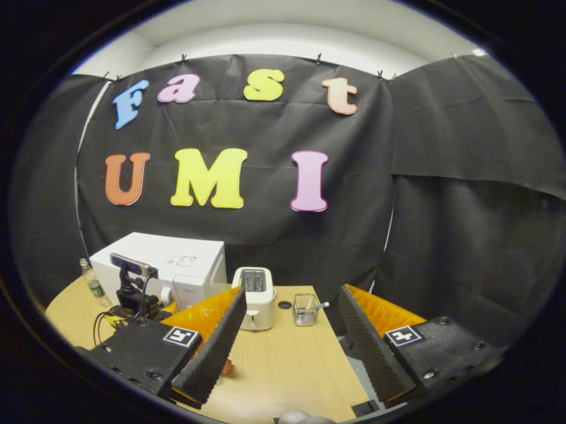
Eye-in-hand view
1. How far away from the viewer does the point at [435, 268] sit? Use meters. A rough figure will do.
Approximately 0.55 m.
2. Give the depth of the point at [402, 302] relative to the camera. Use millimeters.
About 687 mm.
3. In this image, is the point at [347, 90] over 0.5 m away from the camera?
yep
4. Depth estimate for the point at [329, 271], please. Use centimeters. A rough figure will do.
Somewhere near 90 cm.
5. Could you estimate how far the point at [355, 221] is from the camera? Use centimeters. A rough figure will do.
It's roughly 87 cm from the lens.
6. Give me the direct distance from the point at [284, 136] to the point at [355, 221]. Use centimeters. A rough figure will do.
~57 cm
